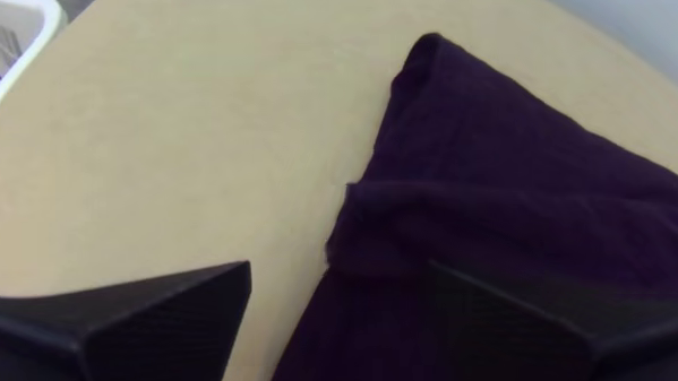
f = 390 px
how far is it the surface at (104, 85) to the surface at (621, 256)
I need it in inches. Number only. 12.3
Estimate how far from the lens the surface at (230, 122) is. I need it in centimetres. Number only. 20.2
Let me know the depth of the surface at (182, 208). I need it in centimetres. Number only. 17.7
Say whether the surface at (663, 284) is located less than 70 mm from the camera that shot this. No
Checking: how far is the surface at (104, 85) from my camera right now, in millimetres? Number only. 200
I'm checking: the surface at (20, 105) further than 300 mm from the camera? No
